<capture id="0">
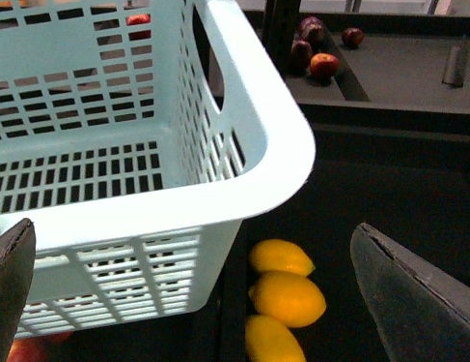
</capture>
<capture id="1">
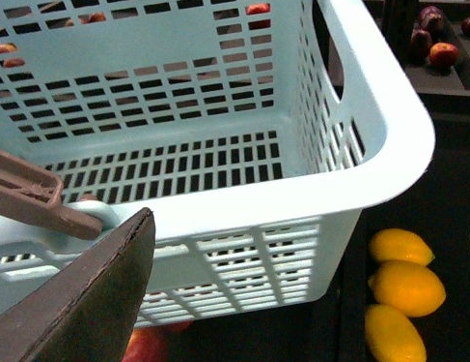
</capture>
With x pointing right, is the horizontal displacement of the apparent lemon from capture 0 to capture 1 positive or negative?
Positive
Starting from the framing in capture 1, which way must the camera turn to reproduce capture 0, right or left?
Right
